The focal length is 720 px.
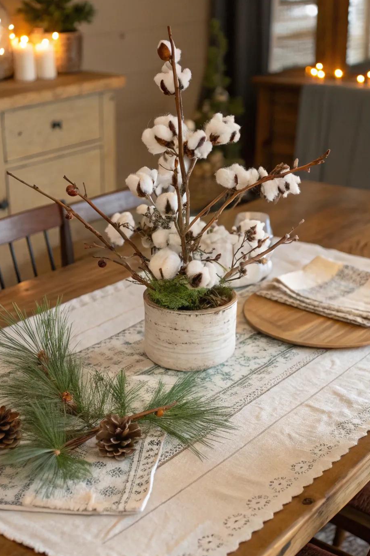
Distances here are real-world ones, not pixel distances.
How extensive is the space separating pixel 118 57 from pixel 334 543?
9.07 feet

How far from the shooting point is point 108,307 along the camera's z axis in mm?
1451

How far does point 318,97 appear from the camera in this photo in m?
3.57

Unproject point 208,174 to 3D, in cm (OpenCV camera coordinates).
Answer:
(13, -57, 396)

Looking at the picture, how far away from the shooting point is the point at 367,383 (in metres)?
1.17

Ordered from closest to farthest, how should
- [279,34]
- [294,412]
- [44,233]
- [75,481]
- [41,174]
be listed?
[75,481] < [294,412] < [44,233] < [41,174] < [279,34]

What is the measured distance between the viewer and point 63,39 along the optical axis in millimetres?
2905

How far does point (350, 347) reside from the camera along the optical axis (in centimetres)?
127

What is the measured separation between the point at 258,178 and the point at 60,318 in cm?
45

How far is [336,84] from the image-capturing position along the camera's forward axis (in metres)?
3.59

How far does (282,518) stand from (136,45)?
130 inches

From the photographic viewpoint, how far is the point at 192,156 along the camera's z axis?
1030 mm

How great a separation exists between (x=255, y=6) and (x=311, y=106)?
89cm

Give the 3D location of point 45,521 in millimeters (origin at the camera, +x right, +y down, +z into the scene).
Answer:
(-162, 284, 844)

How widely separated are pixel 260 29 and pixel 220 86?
51cm

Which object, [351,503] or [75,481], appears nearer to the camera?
[75,481]

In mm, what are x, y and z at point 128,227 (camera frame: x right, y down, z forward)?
(-90, -81, 1151)

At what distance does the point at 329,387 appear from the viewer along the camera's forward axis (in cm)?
116

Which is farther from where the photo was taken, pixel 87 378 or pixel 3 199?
pixel 3 199

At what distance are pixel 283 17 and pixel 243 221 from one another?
11.5 ft

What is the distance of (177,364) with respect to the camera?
1.18 m

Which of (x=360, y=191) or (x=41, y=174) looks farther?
(x=41, y=174)

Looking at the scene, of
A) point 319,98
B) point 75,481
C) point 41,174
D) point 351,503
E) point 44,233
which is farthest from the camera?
point 319,98
